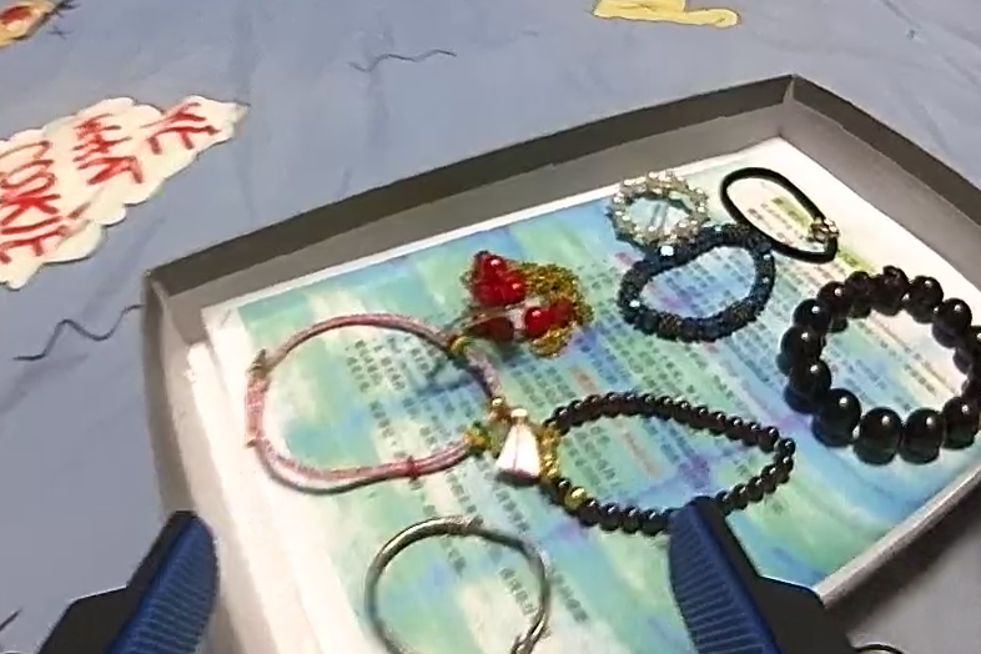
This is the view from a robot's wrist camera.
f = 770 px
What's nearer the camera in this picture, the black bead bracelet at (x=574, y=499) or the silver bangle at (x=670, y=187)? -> black bead bracelet
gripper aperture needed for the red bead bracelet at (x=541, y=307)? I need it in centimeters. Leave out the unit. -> 4.3
